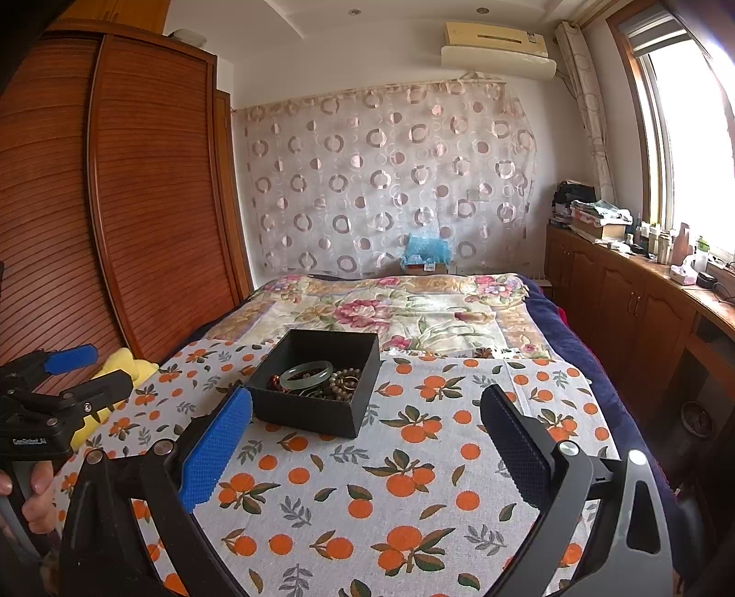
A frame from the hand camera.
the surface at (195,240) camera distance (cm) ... 109
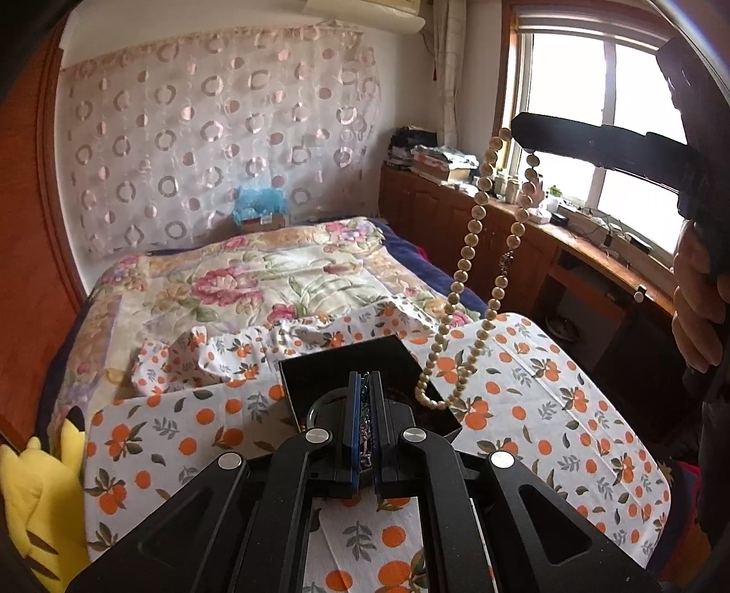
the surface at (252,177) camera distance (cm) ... 168
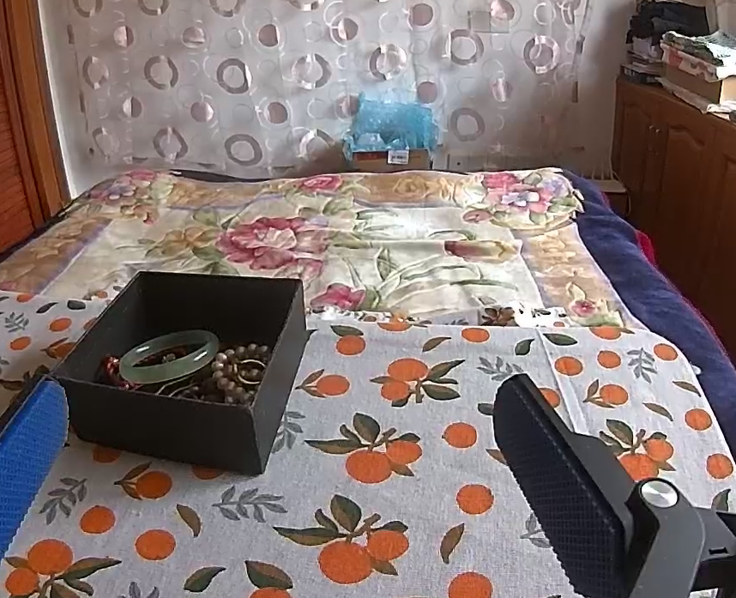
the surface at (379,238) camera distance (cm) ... 120
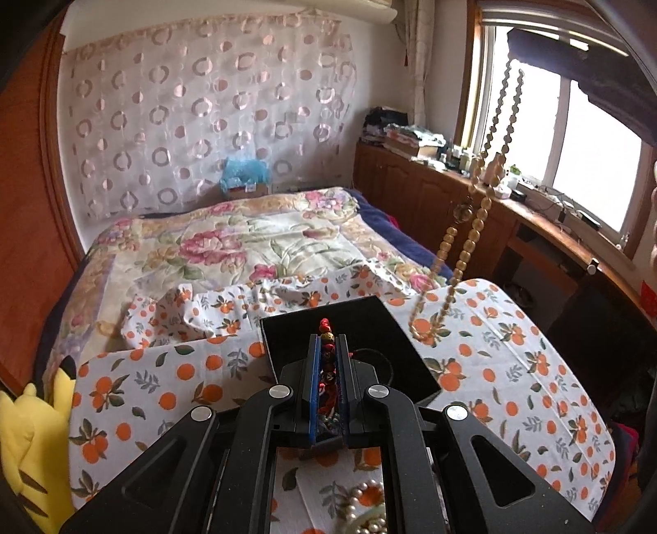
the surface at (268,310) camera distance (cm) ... 67
